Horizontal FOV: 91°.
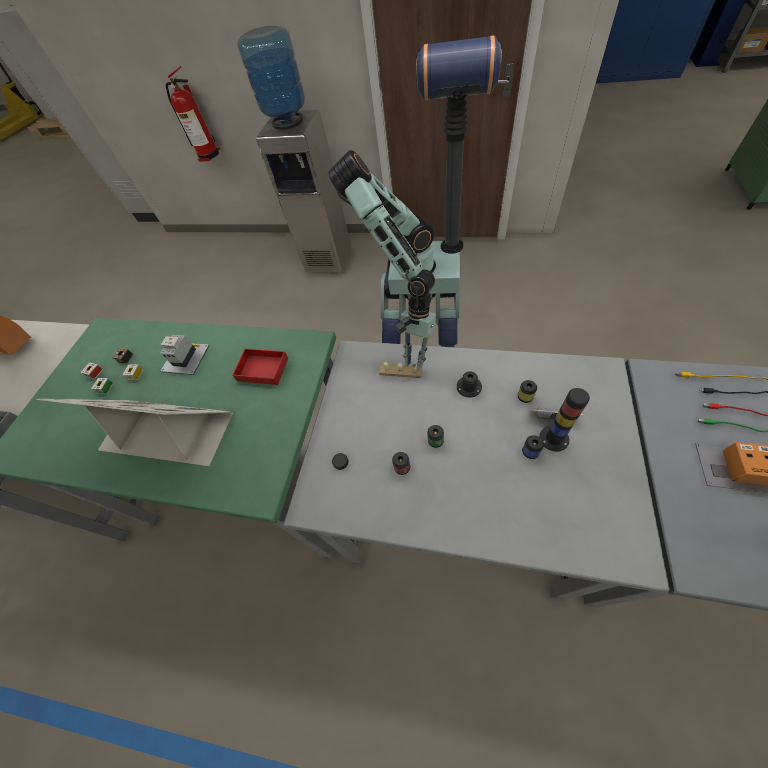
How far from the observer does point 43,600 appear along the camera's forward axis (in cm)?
183.7

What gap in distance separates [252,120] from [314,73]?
0.563 m

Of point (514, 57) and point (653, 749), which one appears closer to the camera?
point (653, 749)

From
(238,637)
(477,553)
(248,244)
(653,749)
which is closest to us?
(477,553)

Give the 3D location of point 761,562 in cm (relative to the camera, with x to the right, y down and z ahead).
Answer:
(90.6, 42.9, 90.5)

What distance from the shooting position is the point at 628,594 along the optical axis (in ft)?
3.912

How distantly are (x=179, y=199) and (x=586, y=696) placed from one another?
4118mm

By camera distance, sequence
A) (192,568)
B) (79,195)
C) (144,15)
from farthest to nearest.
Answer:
1. (79,195)
2. (144,15)
3. (192,568)

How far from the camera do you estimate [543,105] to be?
2.205 meters

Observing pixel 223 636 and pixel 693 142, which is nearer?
pixel 223 636

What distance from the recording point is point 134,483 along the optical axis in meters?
1.172

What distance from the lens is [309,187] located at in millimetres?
2351

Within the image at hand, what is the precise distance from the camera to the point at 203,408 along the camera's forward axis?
1.299 m

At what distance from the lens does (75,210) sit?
399.0cm

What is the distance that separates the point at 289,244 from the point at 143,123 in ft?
4.126

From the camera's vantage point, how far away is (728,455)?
3.359 feet

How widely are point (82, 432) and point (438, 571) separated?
4.944 ft

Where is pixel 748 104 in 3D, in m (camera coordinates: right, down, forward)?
(3.396, -2.604, 3.512)

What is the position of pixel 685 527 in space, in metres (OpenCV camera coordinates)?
(0.772, 0.368, 0.965)

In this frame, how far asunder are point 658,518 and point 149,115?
12.058 feet

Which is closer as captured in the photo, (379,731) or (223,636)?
(379,731)

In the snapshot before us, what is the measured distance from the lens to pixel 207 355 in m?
1.434

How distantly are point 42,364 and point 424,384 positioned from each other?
1.610 metres
